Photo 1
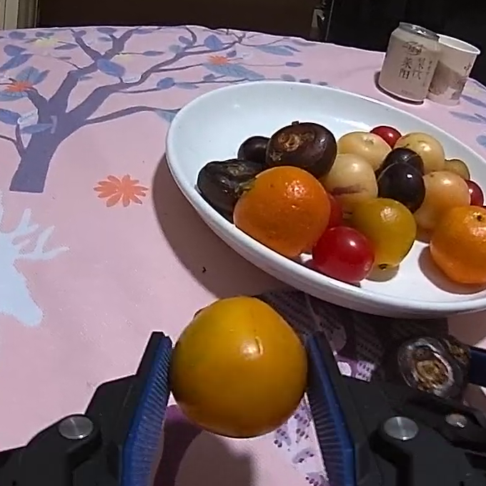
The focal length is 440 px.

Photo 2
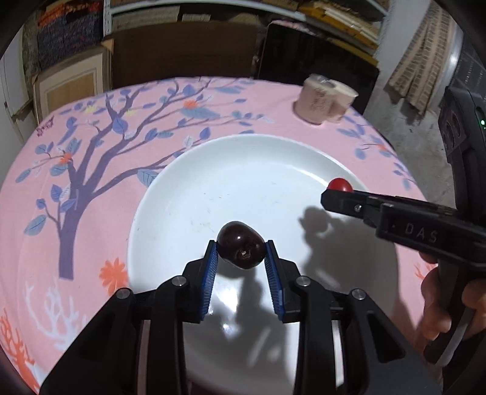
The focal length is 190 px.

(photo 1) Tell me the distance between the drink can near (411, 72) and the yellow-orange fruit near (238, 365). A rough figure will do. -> 48 cm
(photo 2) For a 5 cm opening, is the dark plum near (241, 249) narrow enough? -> yes
